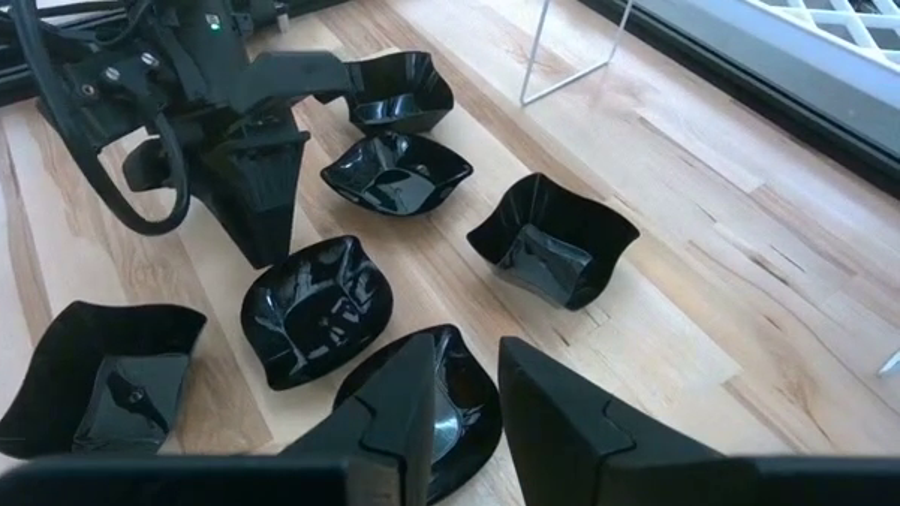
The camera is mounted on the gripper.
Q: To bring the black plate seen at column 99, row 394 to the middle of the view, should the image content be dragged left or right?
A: right
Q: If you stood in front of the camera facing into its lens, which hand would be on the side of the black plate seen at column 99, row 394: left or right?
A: right
